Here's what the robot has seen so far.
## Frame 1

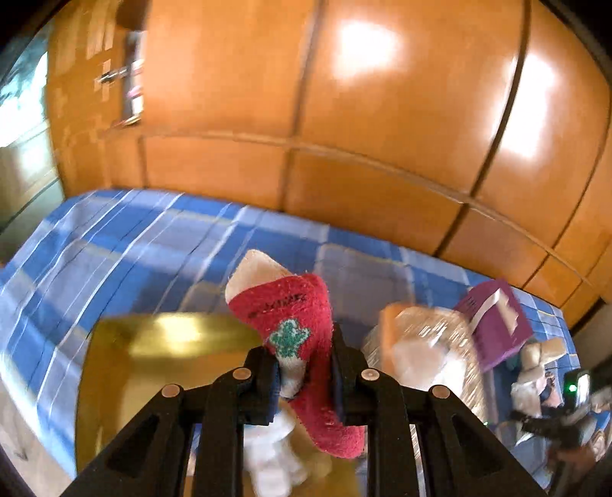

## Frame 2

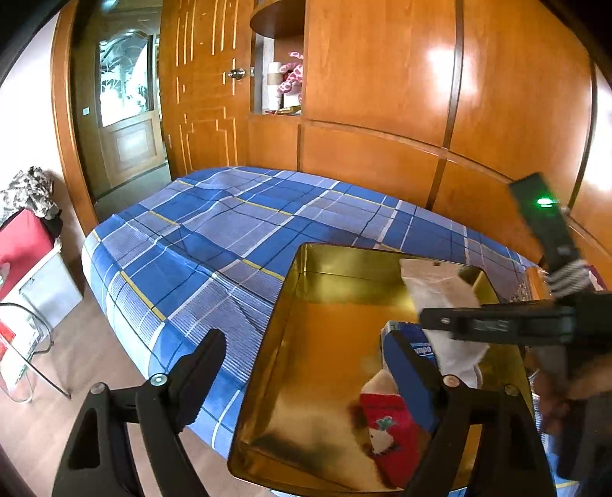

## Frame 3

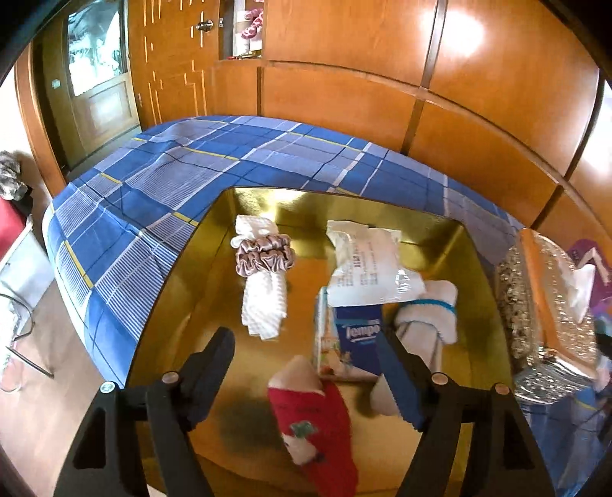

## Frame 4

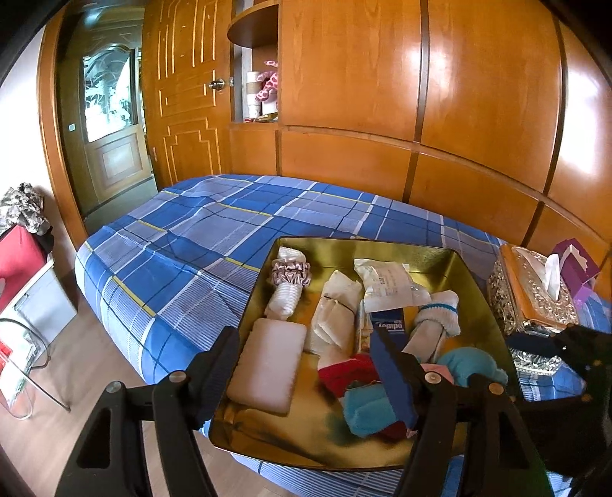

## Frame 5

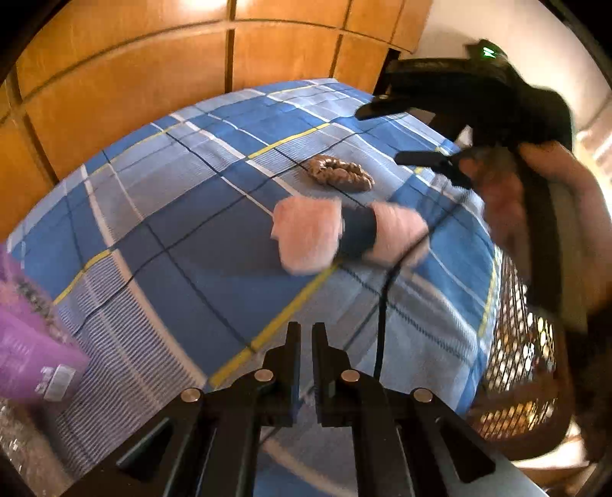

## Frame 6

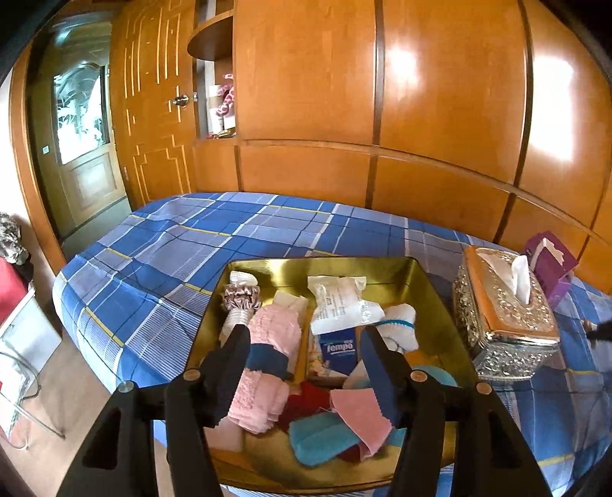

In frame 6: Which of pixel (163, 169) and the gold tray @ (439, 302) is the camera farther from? Pixel (163, 169).
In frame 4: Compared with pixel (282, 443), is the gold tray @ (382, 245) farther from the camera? Yep.
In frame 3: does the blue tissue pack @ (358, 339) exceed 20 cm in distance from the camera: Nope.
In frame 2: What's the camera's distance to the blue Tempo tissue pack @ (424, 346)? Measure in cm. 20.7 cm.
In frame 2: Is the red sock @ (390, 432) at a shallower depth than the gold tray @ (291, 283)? Yep.
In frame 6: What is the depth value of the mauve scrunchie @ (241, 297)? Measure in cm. 27.5 cm.
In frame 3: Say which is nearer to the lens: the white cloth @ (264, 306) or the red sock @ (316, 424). The red sock.
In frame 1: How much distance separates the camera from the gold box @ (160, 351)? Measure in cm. 24.3 cm.
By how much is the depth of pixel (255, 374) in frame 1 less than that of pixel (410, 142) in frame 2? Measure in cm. 38.2 cm.
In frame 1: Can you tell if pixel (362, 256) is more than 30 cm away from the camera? Yep.
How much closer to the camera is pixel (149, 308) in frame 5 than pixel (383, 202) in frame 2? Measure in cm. 36.6 cm.
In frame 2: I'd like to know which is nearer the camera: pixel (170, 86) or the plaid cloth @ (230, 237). The plaid cloth @ (230, 237).
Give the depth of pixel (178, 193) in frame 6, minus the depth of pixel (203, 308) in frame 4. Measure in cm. 98.4 cm.
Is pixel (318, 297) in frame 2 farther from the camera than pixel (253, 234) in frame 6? Nope.
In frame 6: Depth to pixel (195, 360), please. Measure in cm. 20.4 cm.
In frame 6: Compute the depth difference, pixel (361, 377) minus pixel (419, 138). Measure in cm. -22.7 cm.
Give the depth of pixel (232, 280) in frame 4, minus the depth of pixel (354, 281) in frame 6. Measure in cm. 4.6 cm.
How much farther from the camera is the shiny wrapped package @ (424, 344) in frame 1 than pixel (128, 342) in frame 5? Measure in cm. 5.4 cm.
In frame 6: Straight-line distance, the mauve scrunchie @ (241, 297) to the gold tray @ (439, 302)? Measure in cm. 24.1 cm.
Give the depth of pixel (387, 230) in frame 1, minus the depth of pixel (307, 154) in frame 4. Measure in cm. -12.2 cm.
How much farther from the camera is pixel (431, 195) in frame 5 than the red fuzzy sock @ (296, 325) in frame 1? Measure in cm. 18.4 cm.
